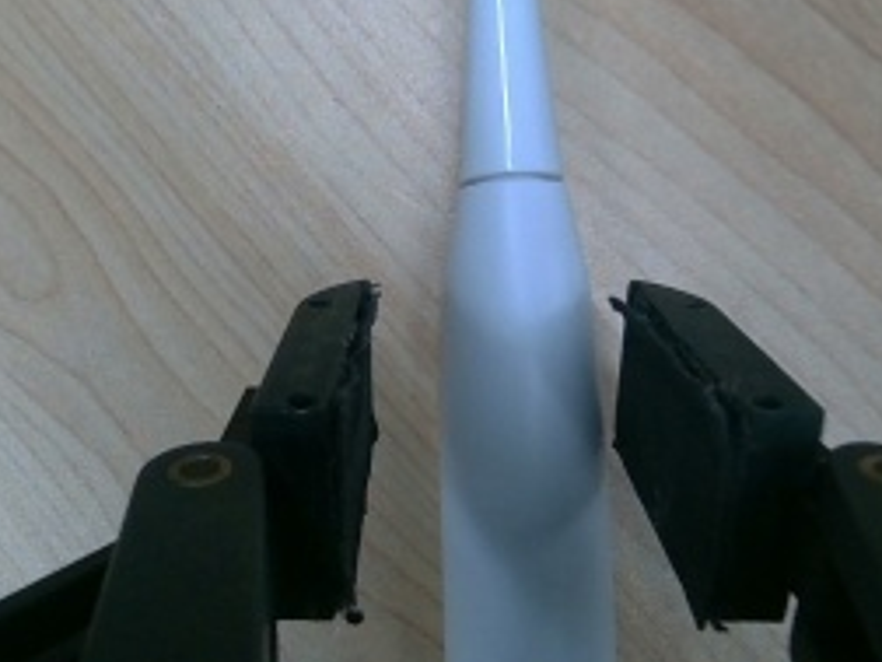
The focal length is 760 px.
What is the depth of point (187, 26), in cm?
12.9
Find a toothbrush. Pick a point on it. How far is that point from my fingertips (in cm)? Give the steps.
Where the fingertips would meet: at (493, 338), depth ≈ 11.2 cm
Toothbrush: at (530, 583), depth ≈ 8.8 cm
Forward = object depth - fingertip depth = 8.8 - 11.2 = -2.4 cm
Right of the fingertips ≈ 0.2 cm
Down from the fingertips ≈ 2.7 cm
Total distance = √(forward² + right² + down²) = √((-2.4)² + 0.2² + 2.7²) = 3.6 cm
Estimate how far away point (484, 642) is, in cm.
8.9
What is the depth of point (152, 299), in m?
0.128
